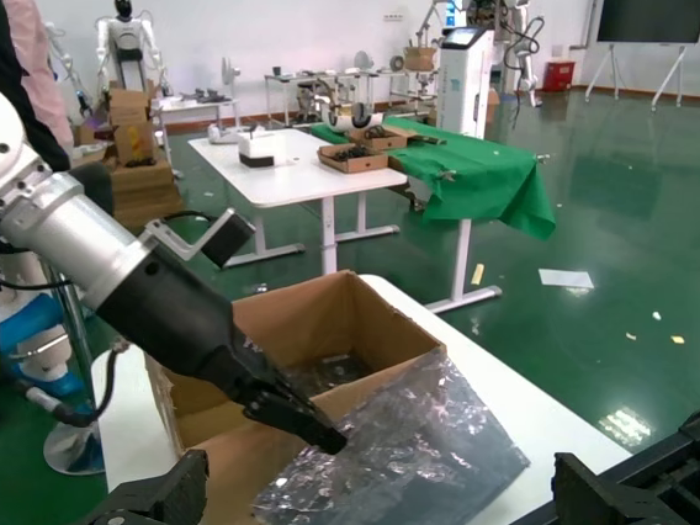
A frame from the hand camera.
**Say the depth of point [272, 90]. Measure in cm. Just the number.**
664

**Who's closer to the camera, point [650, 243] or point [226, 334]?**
point [226, 334]

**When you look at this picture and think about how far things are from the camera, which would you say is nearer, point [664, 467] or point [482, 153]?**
point [664, 467]

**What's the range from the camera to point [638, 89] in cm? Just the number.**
739

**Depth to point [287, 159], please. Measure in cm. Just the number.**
205

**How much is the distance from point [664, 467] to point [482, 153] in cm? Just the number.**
179

